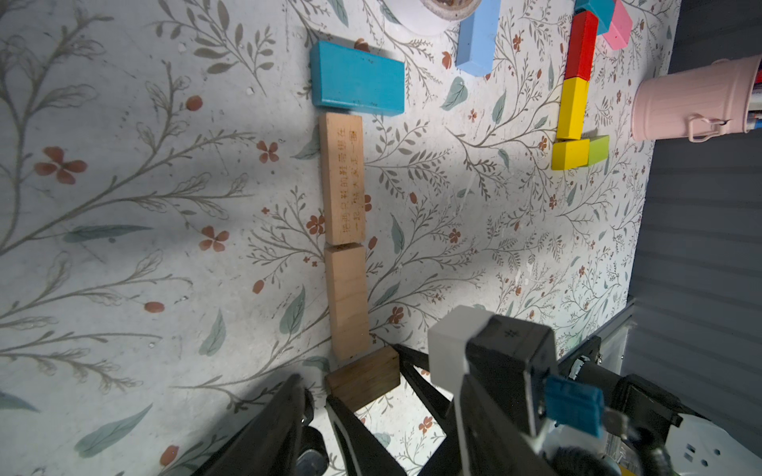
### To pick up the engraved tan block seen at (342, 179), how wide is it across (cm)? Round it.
The engraved tan block seen at (342, 179): about 3 cm.

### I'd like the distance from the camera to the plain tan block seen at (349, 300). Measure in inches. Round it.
About 7 in from the camera.

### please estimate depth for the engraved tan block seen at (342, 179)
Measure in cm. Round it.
17 cm from the camera.

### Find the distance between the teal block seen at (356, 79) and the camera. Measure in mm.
Maybe 157 mm.

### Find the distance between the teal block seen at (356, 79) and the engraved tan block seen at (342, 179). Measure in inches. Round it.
It comes to 2 in.

